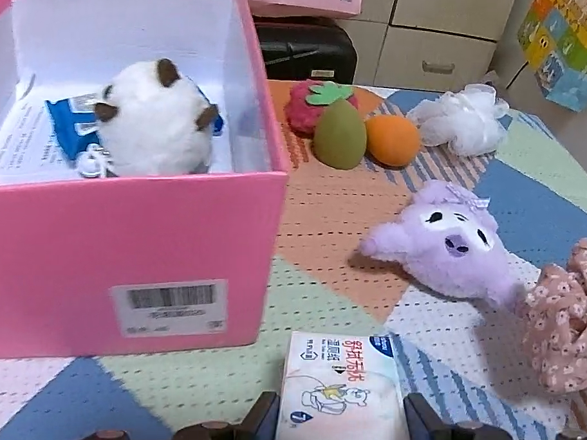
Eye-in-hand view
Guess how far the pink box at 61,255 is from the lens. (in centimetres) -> About 16 centimetres.
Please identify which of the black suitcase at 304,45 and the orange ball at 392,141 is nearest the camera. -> That would be the orange ball.
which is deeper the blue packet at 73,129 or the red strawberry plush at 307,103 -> That would be the red strawberry plush.
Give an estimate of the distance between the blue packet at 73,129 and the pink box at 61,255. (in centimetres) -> Around 19 centimetres, point to point.
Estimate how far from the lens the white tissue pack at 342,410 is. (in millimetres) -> Estimated at 148 millimetres.
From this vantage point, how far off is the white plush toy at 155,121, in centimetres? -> Its depth is about 25 centimetres.
